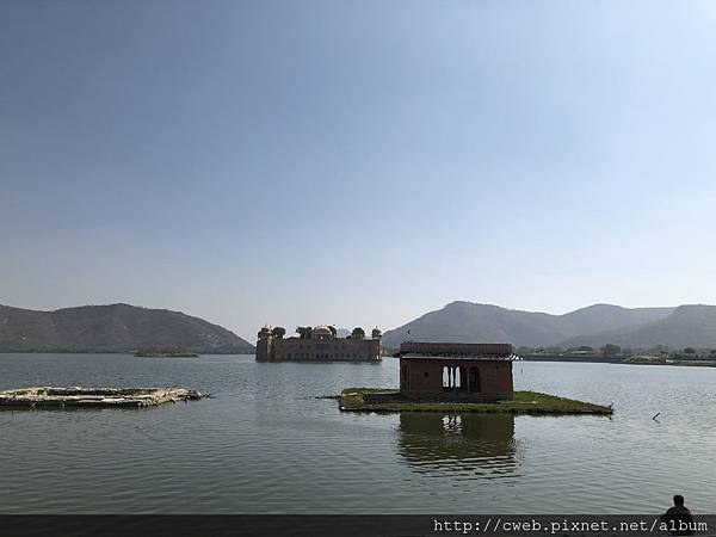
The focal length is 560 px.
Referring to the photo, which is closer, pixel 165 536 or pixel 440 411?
pixel 165 536

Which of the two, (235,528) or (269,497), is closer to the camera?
(235,528)

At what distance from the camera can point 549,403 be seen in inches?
2346

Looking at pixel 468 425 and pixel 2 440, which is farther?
pixel 468 425

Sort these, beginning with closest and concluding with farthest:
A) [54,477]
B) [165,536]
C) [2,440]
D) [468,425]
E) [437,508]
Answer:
1. [165,536]
2. [437,508]
3. [54,477]
4. [2,440]
5. [468,425]

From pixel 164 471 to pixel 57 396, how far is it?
127 feet

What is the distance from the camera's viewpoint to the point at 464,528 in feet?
68.4

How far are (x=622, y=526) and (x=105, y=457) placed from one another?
27432 millimetres

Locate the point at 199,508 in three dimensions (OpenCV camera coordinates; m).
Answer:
(-6.55, 9.96, 23.06)

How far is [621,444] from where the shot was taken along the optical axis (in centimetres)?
4022

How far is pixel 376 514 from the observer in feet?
73.7

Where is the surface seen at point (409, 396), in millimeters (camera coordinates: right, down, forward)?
(5849, 14455, 62750)

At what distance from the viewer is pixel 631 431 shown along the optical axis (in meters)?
47.2

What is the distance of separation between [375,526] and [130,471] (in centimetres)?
1502

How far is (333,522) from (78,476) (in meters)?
14.6

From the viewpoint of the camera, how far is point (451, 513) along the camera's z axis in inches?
900

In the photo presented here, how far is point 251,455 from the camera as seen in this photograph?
34.1 m

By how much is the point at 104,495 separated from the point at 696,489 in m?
28.4

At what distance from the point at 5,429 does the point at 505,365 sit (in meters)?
48.4

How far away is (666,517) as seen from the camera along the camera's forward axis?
1769 centimetres

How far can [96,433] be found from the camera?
135 feet

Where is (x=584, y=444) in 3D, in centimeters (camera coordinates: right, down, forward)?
(1598, 1244, 3934)

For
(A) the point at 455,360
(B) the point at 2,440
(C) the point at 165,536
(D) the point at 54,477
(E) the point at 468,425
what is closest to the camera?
(C) the point at 165,536
